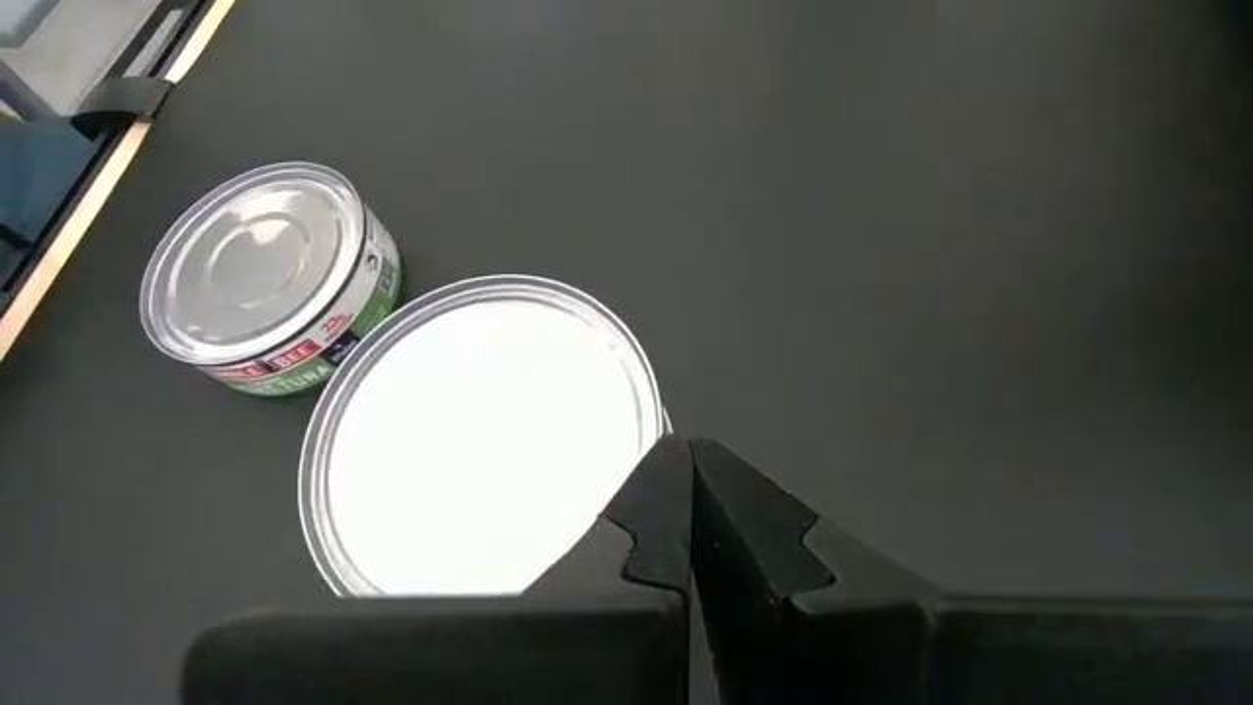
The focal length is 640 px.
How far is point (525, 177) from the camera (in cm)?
26.3
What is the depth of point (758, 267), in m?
0.225
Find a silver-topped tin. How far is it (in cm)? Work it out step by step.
Position in the image: (271, 277)
Edge pixels: (188, 363), (357, 194)
Span in the image = sqrt((357 - 188)**2 + (363 - 194)**2) = 239 px
Actual span ~ 8.0 cm
Depth = focal length * actual span / span in the image = 640 * 8.0 / 239 = 21.4 cm
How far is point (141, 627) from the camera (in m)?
0.205
